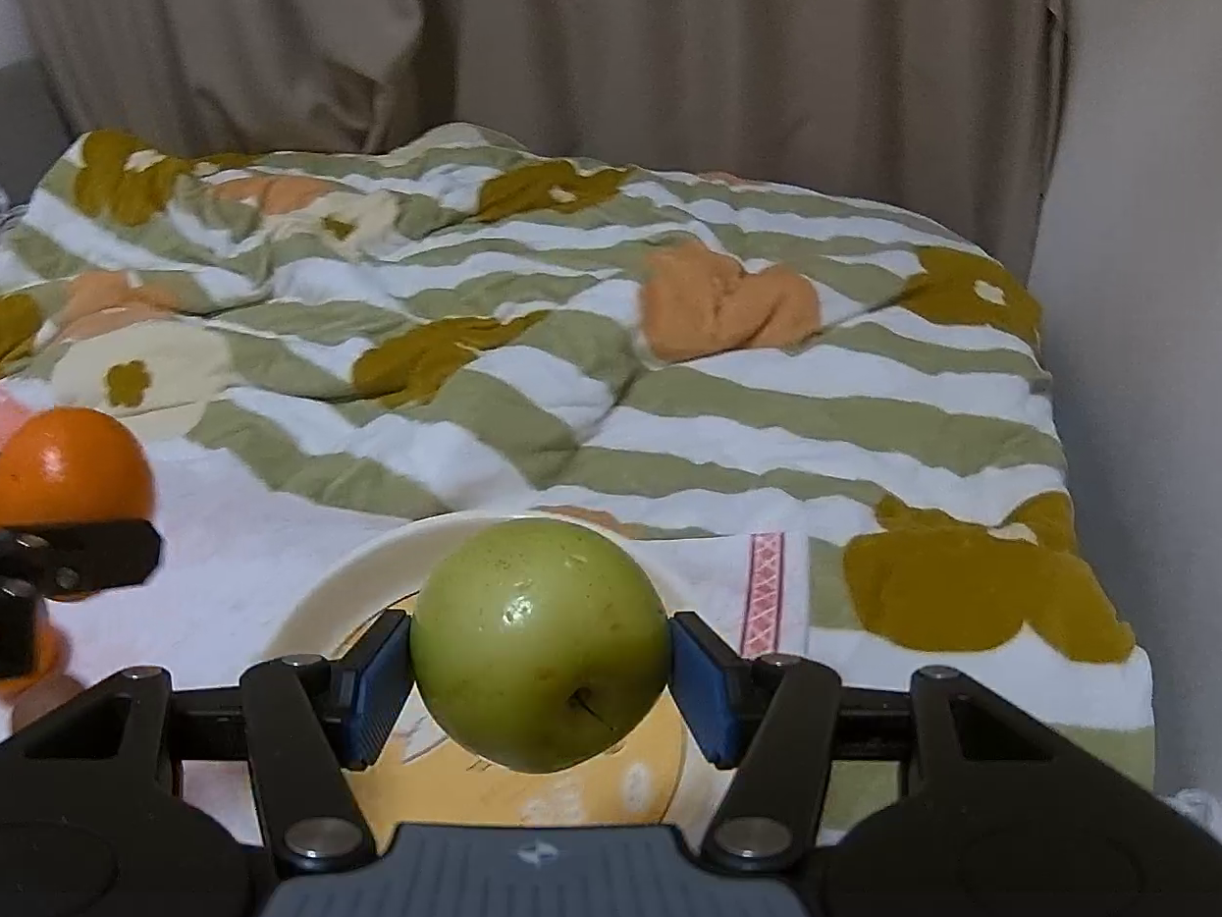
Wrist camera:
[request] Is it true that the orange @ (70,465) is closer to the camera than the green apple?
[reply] no
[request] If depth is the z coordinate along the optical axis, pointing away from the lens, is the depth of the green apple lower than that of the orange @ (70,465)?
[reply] yes
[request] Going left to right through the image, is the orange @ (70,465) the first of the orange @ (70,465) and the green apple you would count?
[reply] yes
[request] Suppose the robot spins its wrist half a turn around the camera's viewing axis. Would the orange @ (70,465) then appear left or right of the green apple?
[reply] right
